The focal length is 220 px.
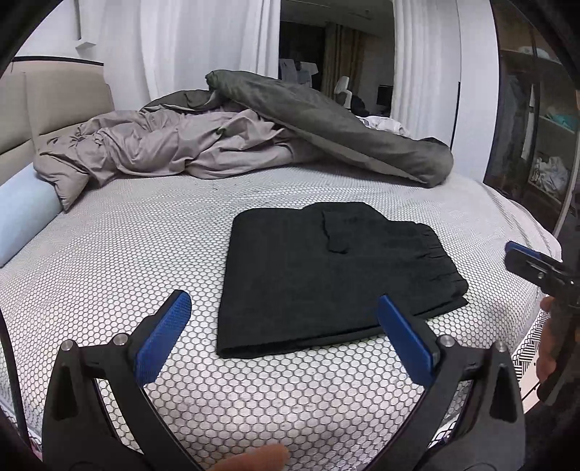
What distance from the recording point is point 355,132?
30.16 inches

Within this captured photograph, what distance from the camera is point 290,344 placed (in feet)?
0.873

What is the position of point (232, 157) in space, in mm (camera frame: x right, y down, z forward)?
(-194, -282, 792)

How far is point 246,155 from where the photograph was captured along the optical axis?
803 millimetres

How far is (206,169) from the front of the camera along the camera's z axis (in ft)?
2.574

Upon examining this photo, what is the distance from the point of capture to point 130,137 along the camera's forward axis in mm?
746

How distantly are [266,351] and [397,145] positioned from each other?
2.842ft

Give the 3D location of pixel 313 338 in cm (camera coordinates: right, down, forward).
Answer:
(3.7, 13.7, 26.7)

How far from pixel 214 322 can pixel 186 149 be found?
70.2 centimetres

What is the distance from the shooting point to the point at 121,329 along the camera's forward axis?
0.860 ft

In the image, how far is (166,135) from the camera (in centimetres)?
78.7

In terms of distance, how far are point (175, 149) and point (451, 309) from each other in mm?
977

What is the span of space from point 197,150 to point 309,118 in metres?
0.447

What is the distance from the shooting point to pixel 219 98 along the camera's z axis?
1021 millimetres

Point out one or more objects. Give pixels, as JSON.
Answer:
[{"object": "mattress", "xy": [127, 261]}]
